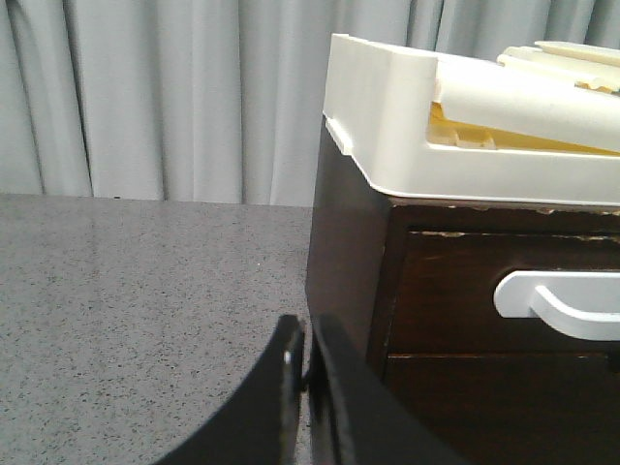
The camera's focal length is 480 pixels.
* **the surface at (434, 149) camera range:** 9.6 inches
* **camera depth of the surface at (418, 283):** 10.3 inches
* **farther from lens, the surface at (74, 241) or the surface at (337, 104):** the surface at (74, 241)
* **nearer of the surface at (56, 341) and the surface at (502, 307):** the surface at (502, 307)
* **distance the surface at (502, 307) to the surface at (418, 283):** 2.0 inches
* **the surface at (16, 174) depth (from camera):** 28.4 inches
